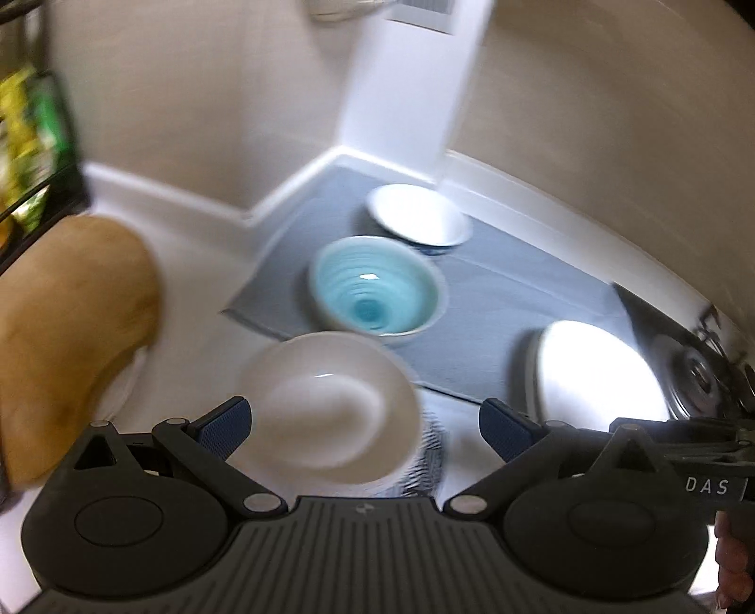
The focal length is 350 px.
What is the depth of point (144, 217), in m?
0.349
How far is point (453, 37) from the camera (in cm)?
30.7
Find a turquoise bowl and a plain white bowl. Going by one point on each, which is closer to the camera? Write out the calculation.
Turquoise bowl: at (375, 288), depth ~ 34.3 cm
Plain white bowl: at (331, 406), depth ~ 25.7 cm
Depths: 25.7 < 34.3
Answer: plain white bowl
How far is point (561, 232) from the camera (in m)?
0.553
